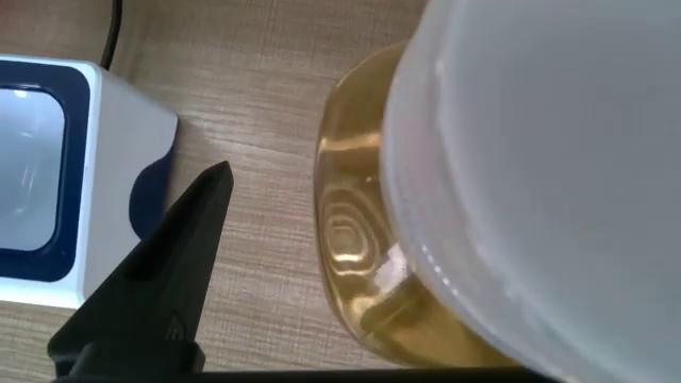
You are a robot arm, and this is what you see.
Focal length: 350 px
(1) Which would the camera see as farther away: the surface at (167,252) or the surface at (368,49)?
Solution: the surface at (368,49)
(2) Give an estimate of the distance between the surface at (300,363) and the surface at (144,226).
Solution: roughly 10.8 cm
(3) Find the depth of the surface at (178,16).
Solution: roughly 22.3 cm
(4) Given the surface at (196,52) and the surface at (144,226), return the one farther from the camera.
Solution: the surface at (196,52)
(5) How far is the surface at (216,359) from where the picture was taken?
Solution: roughly 19.0 cm
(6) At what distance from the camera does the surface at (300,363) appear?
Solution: roughly 18.8 cm
